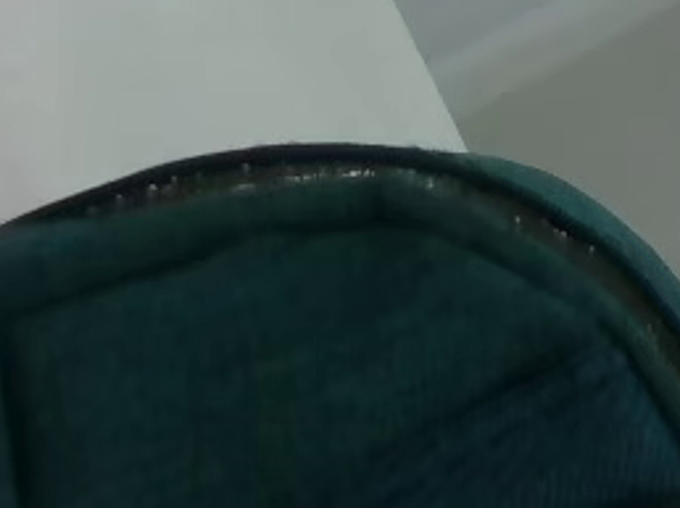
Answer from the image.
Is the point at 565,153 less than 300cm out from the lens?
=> Yes.
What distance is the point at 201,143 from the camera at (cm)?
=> 56.8cm.
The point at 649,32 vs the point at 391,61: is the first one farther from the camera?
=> Yes.
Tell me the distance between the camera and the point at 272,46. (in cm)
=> 65.9cm.
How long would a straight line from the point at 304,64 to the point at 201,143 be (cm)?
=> 12.7cm.
